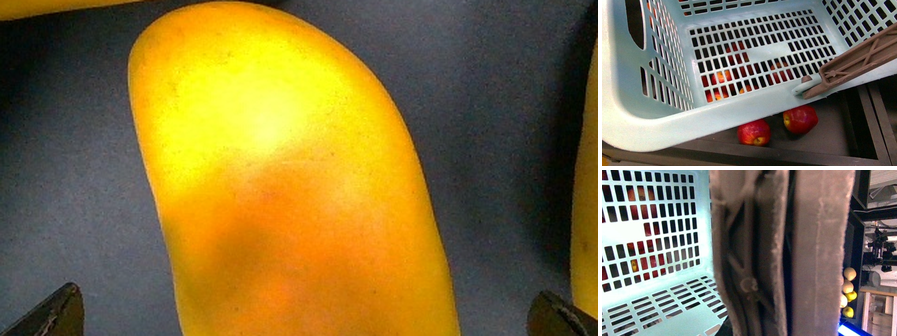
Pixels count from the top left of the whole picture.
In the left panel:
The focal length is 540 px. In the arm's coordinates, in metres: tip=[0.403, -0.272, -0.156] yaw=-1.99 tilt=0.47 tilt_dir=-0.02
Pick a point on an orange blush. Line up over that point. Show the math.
Orange blush: pixel (295, 241)
Spot straight below the gripper: (306, 301)
Error right in the image ≈ -0.002 m
Error up in the image ≈ 0.011 m
Image right, in the arm's axes = (cos(yaw), sin(yaw)) = (cos(-1.99), sin(-1.99)) = (-0.407, -0.913)
Image up, in the arm's axes = (-sin(yaw), cos(yaw)) = (0.913, -0.407)
Move = error right × image right + error up × image up = -0.002 × (-0.407, -0.913) + 0.011 × (0.913, -0.407) = (0.011, -0.003) m
Goal = tip + move = (0.403, -0.272) + (0.011, -0.003) = (0.414, -0.275) m
Length of the move = √(0.011² + (-0.003)²) = 0.011 m
Lined up to begin with (within 0.02 m)? 0.011 < 0.02, so yes
